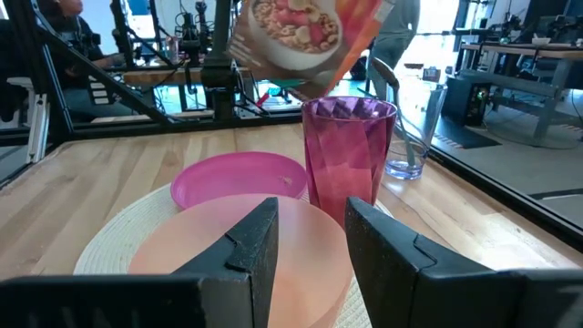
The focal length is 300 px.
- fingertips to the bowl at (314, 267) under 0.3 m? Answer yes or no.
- Yes.
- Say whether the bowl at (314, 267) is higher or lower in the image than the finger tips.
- Lower.
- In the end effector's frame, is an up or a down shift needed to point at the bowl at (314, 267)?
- Down.
